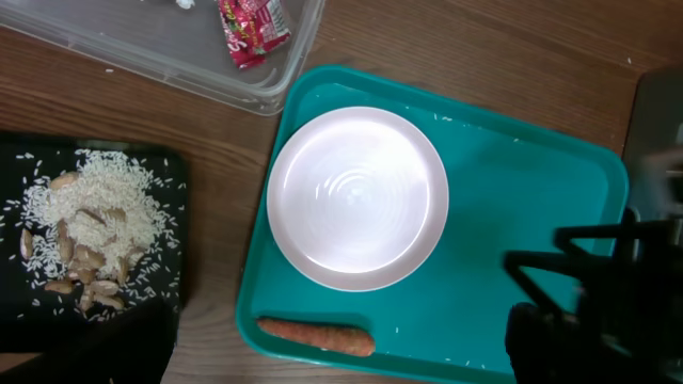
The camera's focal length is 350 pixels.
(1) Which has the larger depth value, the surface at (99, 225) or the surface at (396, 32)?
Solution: My answer is the surface at (396, 32).
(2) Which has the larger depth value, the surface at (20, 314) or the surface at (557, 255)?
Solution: My answer is the surface at (20, 314).
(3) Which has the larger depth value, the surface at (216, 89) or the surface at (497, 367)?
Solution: My answer is the surface at (497, 367).
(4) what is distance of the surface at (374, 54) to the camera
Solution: The surface at (374, 54) sits about 36.5 cm away.
